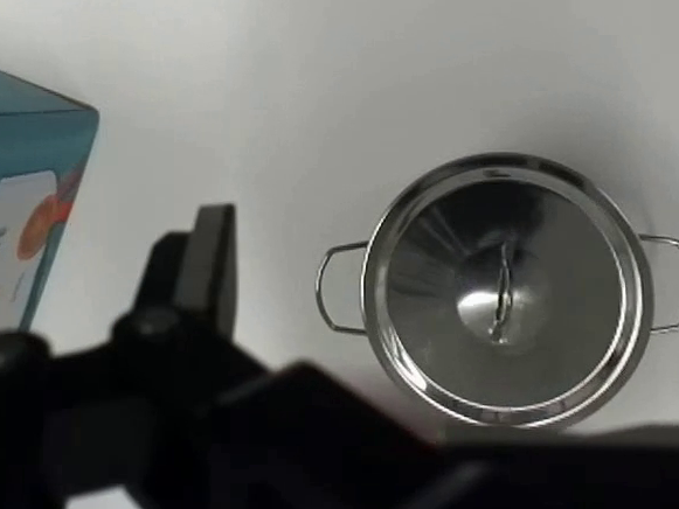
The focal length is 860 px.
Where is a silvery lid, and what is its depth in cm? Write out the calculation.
Location: (457, 347)
Edge pixels: (361, 290), (652, 290)
Apparent size = 652 − 361 = 291 px
Real size ≈ 10.0 cm
Distance from the camera = focal length × real size / apparent size = 860 × 10.0 / 291 = 29.6 cm
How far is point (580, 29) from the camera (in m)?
0.359
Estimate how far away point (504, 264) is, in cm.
30.8
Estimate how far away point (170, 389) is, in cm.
10.4
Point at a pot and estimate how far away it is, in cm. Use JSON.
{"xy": [511, 294], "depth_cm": 31.2}
